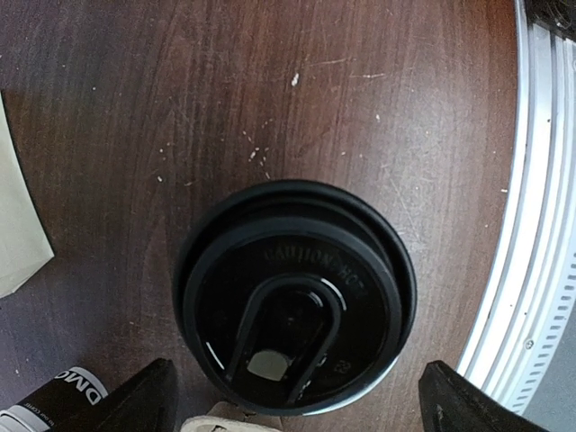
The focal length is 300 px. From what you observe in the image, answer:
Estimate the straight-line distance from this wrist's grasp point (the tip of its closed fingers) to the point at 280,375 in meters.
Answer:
0.008

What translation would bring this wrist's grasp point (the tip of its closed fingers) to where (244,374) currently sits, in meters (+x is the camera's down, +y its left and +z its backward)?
(0.001, 0.020, -0.005)

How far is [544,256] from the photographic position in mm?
209

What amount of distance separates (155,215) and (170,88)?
0.099 m

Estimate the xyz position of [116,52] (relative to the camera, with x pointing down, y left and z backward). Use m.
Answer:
(-0.146, 0.152, -0.197)

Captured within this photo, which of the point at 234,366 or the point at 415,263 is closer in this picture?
the point at 234,366

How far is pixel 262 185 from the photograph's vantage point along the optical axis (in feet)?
0.316

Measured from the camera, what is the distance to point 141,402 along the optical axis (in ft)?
0.228

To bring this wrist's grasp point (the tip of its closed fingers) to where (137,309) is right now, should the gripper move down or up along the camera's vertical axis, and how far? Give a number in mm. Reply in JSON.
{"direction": "down", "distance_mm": 21}

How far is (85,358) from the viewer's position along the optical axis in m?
0.249

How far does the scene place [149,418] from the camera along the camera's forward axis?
0.074m

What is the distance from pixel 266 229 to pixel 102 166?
0.206 metres

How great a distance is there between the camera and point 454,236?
0.696 ft

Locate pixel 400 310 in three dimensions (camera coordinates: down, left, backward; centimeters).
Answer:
(2.8, -3.4, -9.2)

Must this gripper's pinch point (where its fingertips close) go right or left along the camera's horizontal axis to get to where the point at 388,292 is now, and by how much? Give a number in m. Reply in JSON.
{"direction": "right", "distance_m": 0.027}

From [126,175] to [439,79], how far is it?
25.5cm

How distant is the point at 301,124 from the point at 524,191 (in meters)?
0.191

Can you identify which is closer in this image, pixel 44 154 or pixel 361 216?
pixel 361 216

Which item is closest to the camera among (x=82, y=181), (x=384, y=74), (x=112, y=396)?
(x=112, y=396)

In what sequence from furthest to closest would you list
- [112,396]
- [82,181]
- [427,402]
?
[82,181]
[427,402]
[112,396]

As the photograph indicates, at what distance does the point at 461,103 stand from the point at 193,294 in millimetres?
222

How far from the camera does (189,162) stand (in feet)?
0.693

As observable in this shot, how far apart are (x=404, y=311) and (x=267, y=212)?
0.057 metres

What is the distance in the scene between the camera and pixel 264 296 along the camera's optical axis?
0.090 m

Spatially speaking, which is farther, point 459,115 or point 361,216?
point 459,115

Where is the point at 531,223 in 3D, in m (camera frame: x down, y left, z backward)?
(-0.001, -0.202, -0.206)

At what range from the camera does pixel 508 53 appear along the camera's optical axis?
0.184 m
